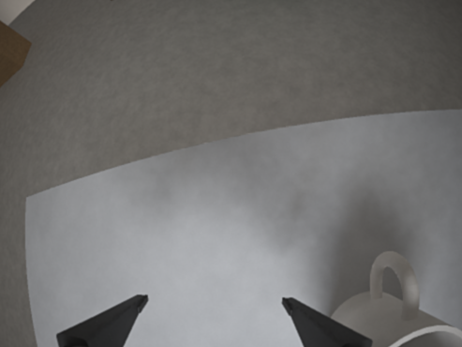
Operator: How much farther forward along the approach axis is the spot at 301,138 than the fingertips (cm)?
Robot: The gripper's remaining advance to be level with the spot at 301,138 is 7.1 cm.
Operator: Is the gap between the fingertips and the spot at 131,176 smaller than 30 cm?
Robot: yes
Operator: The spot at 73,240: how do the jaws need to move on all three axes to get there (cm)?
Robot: Reaching the spot at 73,240 means the fingers travel 17.9 cm left, 1.2 cm up and 12.8 cm forward.
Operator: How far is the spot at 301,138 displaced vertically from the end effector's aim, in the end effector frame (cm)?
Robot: To bring the jaws onto the spot at 301,138 vertically in the wrist view, the gripper should travel 12.0 cm up.
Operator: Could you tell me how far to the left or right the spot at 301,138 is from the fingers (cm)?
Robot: Seen from the wrist camera, the spot at 301,138 is offset from the fingertips by 7.9 cm right.
